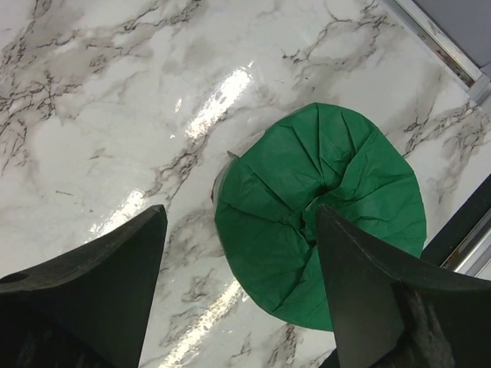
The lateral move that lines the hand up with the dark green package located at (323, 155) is four centimetres right.
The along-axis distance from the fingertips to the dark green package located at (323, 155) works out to three centimetres.
